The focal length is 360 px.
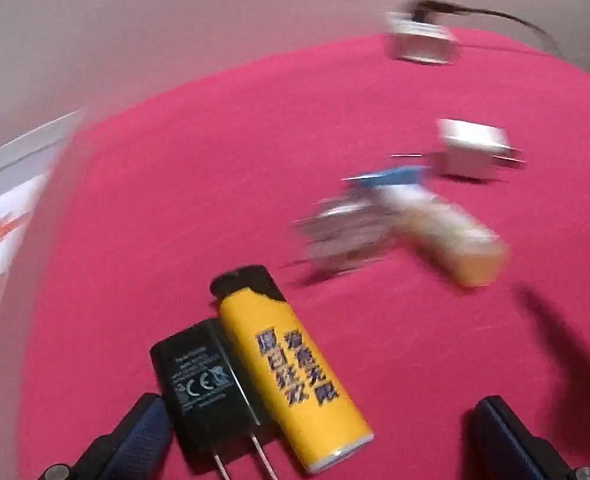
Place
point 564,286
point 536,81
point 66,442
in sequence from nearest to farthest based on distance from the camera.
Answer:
point 66,442, point 564,286, point 536,81

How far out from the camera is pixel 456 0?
411 millimetres

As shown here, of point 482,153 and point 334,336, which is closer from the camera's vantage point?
point 334,336

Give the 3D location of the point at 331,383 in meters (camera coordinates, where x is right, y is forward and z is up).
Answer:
(0.010, 0.101, -0.042)

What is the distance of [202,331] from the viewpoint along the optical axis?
11.8 cm

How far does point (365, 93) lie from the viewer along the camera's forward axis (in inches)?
10.58

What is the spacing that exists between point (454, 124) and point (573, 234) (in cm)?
8.6

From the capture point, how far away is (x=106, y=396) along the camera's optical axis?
0.118 m

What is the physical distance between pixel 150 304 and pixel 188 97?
224 mm

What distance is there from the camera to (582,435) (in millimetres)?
85

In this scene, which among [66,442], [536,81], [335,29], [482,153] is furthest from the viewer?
[335,29]

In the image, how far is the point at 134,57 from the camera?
0.294 metres

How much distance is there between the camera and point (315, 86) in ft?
0.934

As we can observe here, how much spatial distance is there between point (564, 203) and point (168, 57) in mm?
349

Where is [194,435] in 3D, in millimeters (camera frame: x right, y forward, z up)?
(-31, 94, -56)

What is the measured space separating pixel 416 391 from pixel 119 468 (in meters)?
0.094

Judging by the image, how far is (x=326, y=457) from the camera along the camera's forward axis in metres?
0.087

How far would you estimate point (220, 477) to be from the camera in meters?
0.096

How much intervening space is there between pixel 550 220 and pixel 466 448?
13.0cm

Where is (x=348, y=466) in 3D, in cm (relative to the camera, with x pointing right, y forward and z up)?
(1.6, 9.4, -6.8)

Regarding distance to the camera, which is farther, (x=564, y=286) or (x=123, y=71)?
(x=123, y=71)

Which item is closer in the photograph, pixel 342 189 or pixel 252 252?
pixel 252 252

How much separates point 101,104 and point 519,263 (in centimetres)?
36.2
